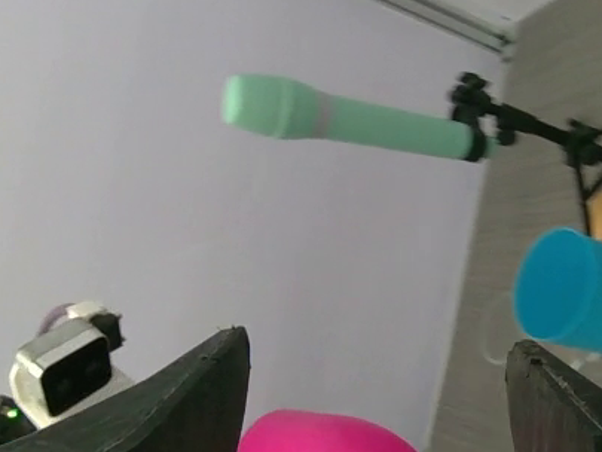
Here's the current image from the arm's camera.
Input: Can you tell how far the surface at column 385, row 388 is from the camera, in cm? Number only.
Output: 92.0
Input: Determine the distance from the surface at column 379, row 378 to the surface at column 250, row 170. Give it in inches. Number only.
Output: 13.7
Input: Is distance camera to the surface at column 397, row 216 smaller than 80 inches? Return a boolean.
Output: true
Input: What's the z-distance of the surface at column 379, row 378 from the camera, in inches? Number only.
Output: 36.1
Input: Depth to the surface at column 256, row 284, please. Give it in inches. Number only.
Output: 34.6
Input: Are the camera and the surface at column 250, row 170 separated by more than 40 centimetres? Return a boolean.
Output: true
